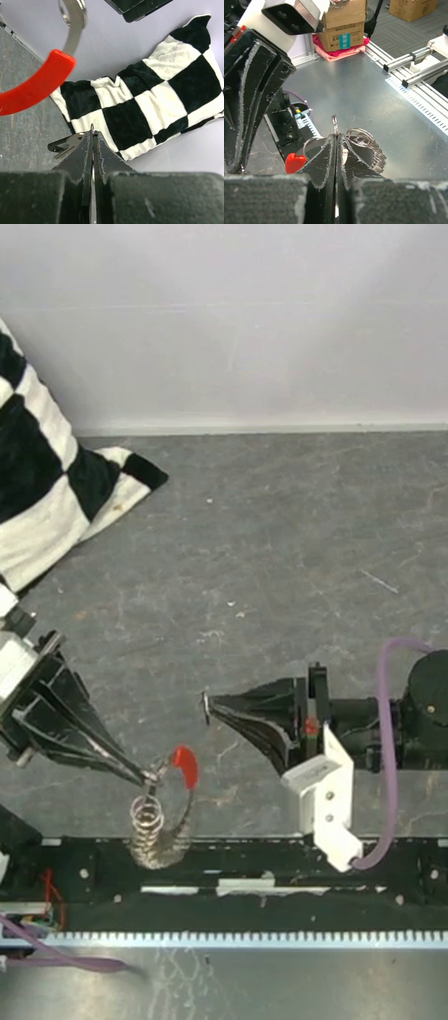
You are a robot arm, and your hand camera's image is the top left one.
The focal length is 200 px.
Q1. Tell me if the surface at (104,121) is farther away than the small key @ (65,144).
A1. yes

Q2. Depth of the surface at (215,11) from the viewer?
A2. 0.670m

Q3. Tell me the distance from the camera to the surface at (108,124).
A3. 0.686m

Q4. What's the camera depth reading for the surface at (97,92)?
A4. 0.722m

Q5. Not the pixel distance, the real one: how far is the surface at (151,153) from the small key @ (65,144)?
A5. 0.778m

